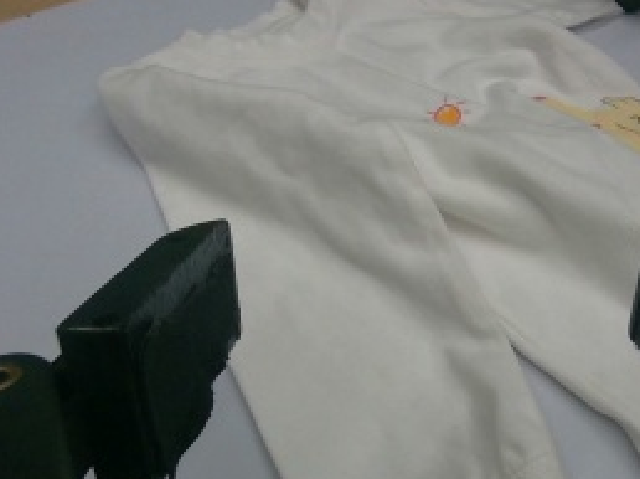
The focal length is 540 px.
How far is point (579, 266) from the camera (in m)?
0.219
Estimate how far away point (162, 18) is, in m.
0.343
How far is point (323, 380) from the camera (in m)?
0.179
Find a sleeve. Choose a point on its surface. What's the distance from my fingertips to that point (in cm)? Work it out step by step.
Where the fingertips would meet: at (445, 304), depth ~ 11.2 cm
Sleeve: at (393, 385), depth ~ 18.0 cm
Ahead = object depth - fingertip depth = 18.0 - 11.2 = 6.8 cm
Right of the fingertips ~ -1.1 cm
Down from the fingertips ~ 3.1 cm
Total distance = sqrt(ahead**2 + right**2 + down**2) = sqrt(6.8**2 + (-1.1)**2 + 3.1**2) = 7.6 cm
